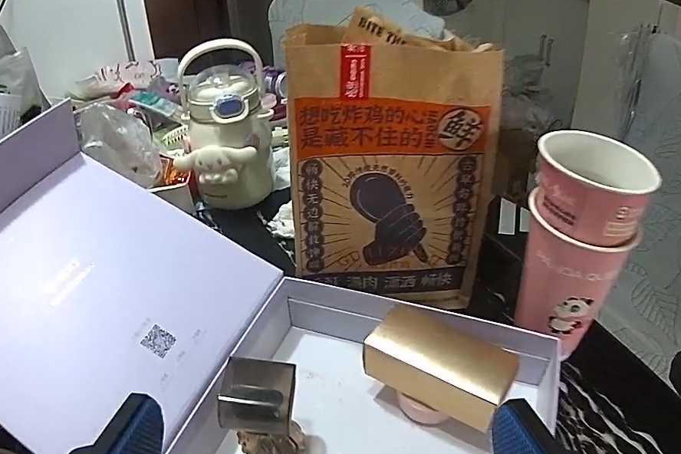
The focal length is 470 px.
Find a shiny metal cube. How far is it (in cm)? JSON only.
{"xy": [258, 395], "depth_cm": 27.0}
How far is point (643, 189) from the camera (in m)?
0.27
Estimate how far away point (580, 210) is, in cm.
26.2
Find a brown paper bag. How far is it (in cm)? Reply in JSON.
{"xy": [389, 159], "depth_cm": 32.7}
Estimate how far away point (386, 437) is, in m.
0.32
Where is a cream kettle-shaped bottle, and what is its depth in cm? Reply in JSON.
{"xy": [225, 129], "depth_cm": 47.7}
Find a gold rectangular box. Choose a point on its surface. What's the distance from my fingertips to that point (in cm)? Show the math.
Where the fingertips would meet: at (322, 394), depth ≈ 13.1 cm
Gold rectangular box: at (439, 378), depth ≈ 29.0 cm
Forward = object depth - fingertip depth = 29.0 - 13.1 = 15.9 cm
Right of the fingertips ≈ 7.5 cm
Down from the fingertips ≈ 3.4 cm
Straight-line distance = sqrt(forward^2 + right^2 + down^2) = sqrt(15.9^2 + 7.5^2 + 3.4^2) = 17.9 cm
